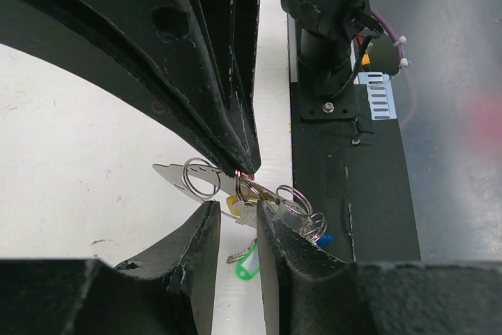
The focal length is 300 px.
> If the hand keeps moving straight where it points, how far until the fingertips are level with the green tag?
Only counting the approach direction, the green tag is forward of the fingertip plane by 4.2 cm.
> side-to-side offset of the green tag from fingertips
Laterally, the green tag lies away from the gripper tips by 0.8 cm right.
